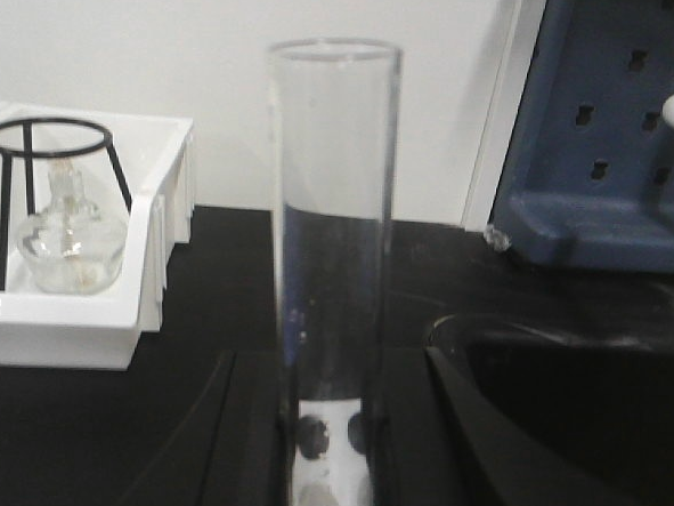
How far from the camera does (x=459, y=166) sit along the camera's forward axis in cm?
60.6

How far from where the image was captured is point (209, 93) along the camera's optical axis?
55.4cm

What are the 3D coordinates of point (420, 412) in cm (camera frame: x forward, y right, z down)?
(9.1, 1.3, 2.5)

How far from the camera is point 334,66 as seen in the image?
0.267 ft

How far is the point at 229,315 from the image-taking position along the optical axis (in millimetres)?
439

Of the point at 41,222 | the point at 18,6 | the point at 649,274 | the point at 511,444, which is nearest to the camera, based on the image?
the point at 511,444

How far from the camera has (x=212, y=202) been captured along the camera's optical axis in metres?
0.609

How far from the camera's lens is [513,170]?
0.579 meters

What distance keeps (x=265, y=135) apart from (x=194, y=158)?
0.261 ft

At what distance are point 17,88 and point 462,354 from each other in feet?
1.568

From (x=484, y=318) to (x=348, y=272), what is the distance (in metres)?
0.406

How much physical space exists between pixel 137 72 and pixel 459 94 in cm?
31.6

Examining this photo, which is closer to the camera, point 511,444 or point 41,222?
point 511,444

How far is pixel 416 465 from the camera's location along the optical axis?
0.081 m

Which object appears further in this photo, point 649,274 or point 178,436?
point 649,274

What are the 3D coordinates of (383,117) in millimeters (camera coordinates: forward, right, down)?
(85, 7, -21)

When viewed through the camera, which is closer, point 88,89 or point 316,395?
point 316,395

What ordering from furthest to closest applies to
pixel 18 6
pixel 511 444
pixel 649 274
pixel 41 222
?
pixel 649 274
pixel 18 6
pixel 41 222
pixel 511 444

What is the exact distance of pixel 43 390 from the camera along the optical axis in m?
0.352

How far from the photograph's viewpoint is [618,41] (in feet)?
1.719

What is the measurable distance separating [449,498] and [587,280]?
521 mm

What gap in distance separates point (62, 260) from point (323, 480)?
14.21 inches

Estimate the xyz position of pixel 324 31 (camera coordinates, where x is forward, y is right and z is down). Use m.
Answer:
(0.533, -0.012, -0.210)
